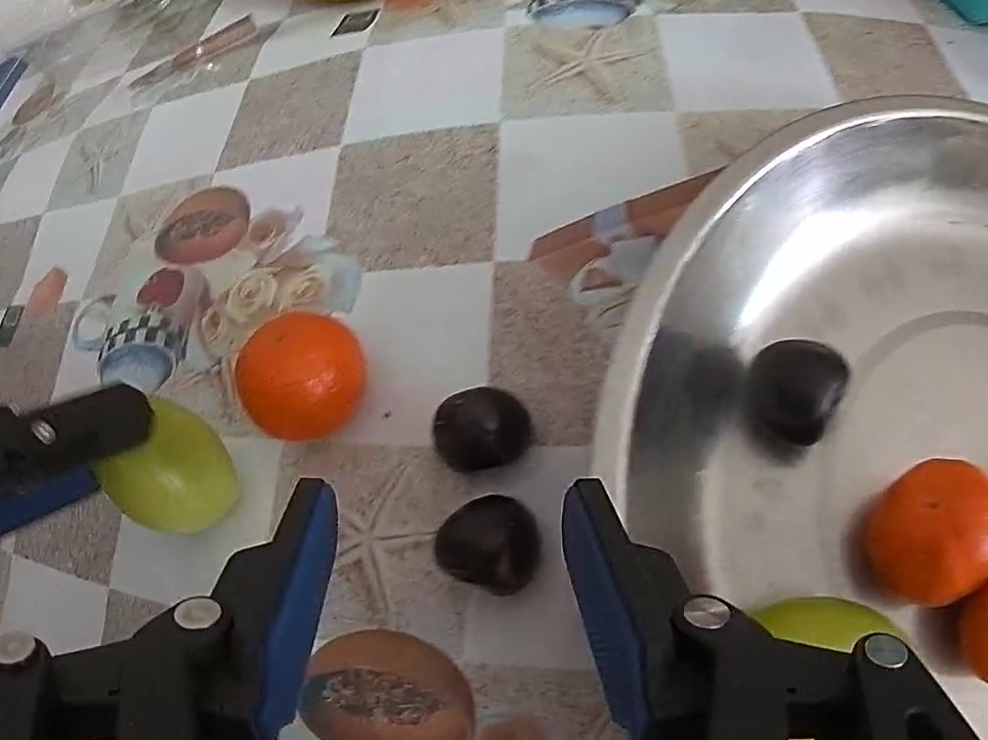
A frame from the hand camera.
### Would a gripper starting at the left edge of the image have more or less risk of hitting the round steel bowl at (972, 362) than one at the right edge?
Less.

### Which side of the round steel bowl at (972, 362) would you tap to send it toward the middle of the picture, right or left?
Right.

